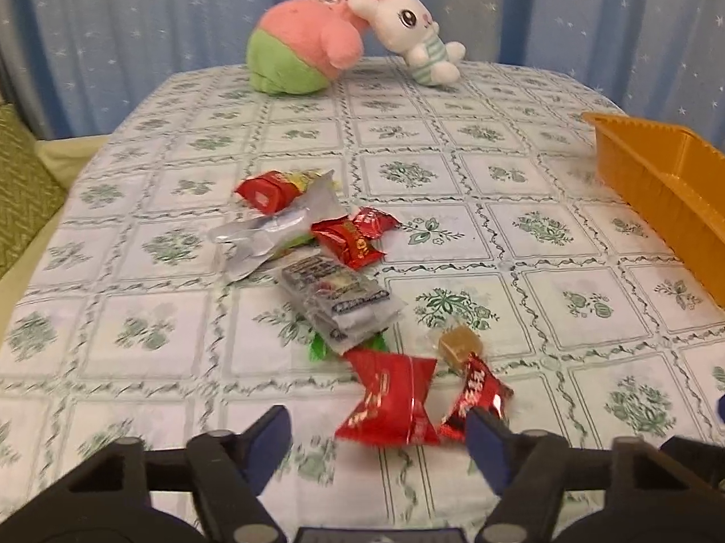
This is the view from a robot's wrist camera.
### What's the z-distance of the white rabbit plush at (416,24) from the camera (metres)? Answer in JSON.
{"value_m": 0.479}

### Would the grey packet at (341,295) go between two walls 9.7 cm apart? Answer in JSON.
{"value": true}

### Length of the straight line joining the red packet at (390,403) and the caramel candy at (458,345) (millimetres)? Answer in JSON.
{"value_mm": 64}

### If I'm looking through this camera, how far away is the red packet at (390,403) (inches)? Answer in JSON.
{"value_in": 7.3}

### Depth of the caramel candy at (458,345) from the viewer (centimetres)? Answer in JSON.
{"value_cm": 23.2}

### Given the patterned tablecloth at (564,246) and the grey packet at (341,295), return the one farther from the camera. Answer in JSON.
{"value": "patterned tablecloth"}

